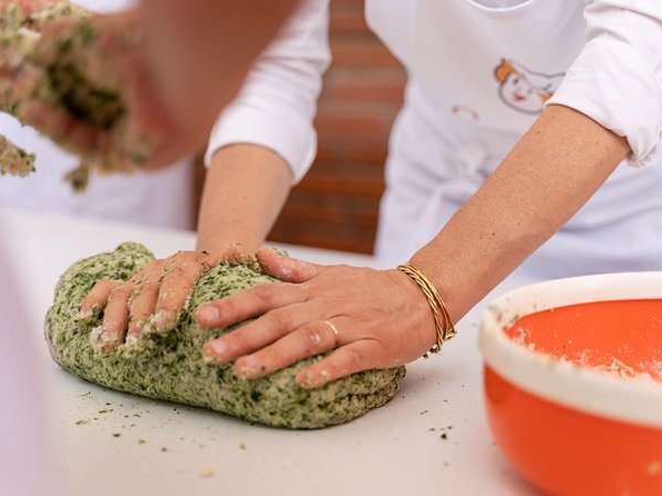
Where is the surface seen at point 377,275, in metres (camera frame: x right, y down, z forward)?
(0.05, 0.03, 0.99)

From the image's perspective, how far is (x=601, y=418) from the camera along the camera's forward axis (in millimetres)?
684

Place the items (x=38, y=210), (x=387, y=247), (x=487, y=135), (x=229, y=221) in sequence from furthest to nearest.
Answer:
(x=38, y=210), (x=387, y=247), (x=487, y=135), (x=229, y=221)

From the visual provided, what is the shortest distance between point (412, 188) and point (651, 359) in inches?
31.6

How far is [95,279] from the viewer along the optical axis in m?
1.10

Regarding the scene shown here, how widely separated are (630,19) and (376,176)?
2092 millimetres

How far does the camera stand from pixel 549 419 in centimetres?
71

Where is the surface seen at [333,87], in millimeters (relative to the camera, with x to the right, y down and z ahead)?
(8, -581, 3117)

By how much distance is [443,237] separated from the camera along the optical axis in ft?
3.32

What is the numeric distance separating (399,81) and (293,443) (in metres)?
2.25

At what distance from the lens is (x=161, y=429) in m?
0.91

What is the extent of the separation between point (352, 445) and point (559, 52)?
0.70m

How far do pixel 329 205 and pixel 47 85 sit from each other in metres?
2.59

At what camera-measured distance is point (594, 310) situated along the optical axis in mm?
960

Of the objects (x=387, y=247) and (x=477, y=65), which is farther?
(x=387, y=247)

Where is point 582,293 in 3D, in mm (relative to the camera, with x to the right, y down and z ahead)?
(277, 50, 948)

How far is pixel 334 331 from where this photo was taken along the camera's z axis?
911mm

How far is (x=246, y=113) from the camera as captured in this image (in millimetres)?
1404

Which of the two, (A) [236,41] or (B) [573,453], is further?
(B) [573,453]

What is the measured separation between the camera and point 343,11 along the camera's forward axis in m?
3.08

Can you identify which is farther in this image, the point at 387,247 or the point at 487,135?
the point at 387,247

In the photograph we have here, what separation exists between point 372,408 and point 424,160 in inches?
31.2

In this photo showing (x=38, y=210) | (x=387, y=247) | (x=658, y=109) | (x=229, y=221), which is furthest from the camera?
(x=38, y=210)
